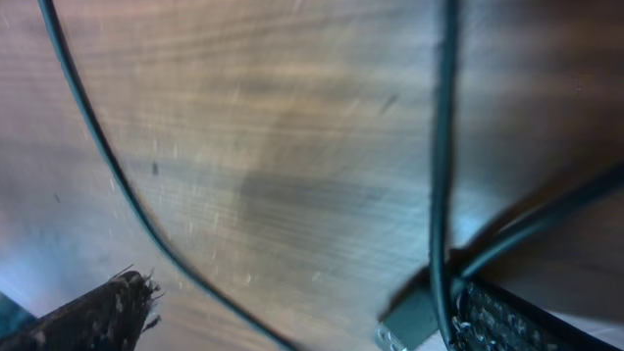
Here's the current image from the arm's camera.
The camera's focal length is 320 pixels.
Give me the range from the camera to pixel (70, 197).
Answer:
Approximately 22.3 cm.
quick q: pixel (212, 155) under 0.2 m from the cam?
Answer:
yes
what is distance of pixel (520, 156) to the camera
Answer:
It's about 7.4 cm away.
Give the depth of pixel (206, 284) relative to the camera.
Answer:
Approximately 18.0 cm.
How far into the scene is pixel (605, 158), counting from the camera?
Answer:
6.7 cm from the camera.
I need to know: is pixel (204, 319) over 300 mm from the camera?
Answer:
no
